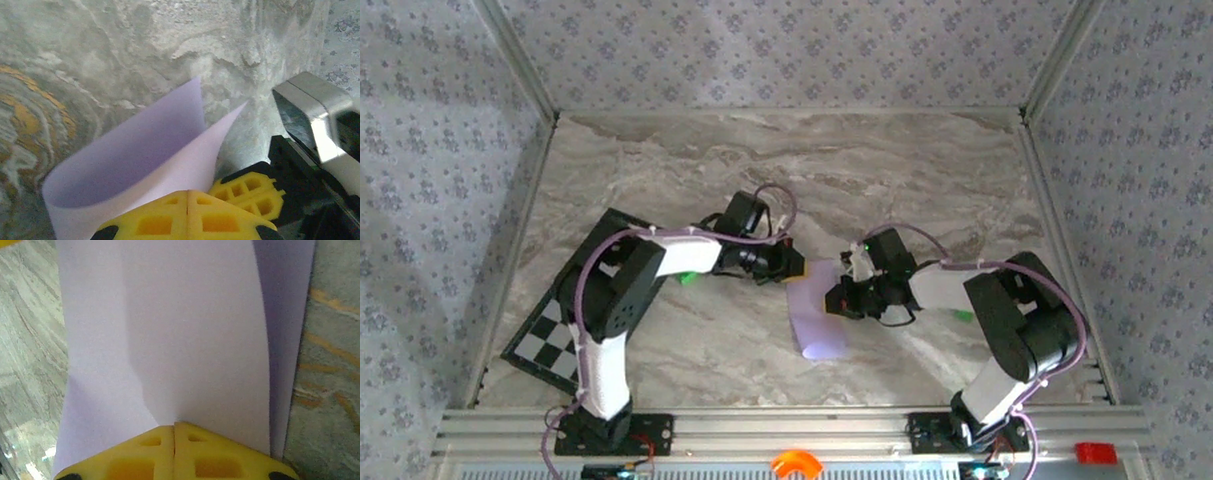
[request] Find: distance between gripper tips and the sheet seen at column 170, row 292. Measure in m.
[reply] 0.045
